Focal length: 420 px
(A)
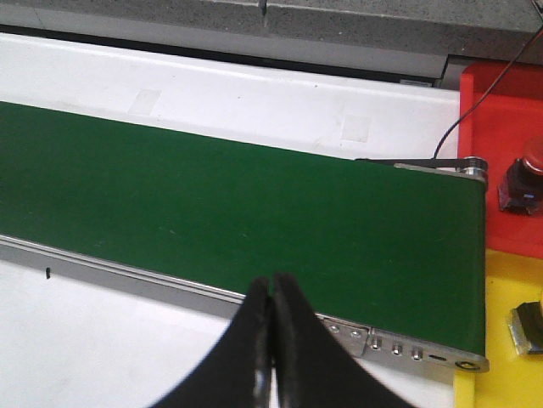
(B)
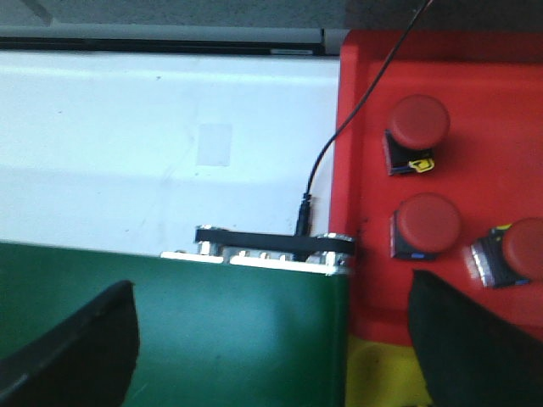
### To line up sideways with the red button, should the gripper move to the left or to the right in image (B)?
right

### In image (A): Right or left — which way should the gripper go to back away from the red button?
left

